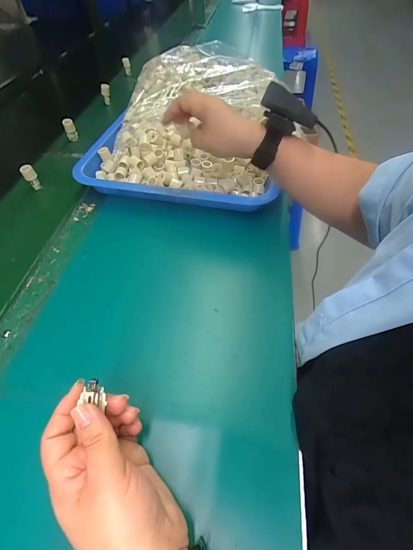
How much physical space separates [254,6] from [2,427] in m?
2.111

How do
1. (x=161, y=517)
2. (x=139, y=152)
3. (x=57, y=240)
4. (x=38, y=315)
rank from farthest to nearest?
(x=139, y=152)
(x=57, y=240)
(x=38, y=315)
(x=161, y=517)

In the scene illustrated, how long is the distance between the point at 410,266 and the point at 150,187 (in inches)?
13.86

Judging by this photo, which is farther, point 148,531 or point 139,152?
point 139,152

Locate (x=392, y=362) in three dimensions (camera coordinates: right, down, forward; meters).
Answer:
(0.120, 0.057, 0.186)

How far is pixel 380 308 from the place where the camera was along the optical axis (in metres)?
0.208

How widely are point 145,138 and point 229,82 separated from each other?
277 millimetres

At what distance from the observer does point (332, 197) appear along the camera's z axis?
1.273 ft

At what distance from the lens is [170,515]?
0.631 ft

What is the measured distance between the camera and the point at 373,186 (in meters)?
0.325

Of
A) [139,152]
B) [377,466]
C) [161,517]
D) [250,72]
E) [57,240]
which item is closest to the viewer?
[377,466]

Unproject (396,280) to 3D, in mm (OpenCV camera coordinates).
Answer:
(137, 4, 207)

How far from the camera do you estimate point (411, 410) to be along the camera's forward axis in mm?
164

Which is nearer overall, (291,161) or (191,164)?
(291,161)

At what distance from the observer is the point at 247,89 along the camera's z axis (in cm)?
60.8

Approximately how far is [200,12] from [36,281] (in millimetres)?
1392

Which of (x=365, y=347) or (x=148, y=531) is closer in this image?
(x=148, y=531)

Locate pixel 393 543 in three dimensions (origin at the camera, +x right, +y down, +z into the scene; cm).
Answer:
(9.4, 13.4, 14.3)

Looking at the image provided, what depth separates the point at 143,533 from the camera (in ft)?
0.546

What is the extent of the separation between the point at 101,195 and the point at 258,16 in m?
1.775

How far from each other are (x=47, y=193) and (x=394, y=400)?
23.22 inches

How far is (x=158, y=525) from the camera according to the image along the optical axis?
17.6 cm

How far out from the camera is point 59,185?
1.760ft
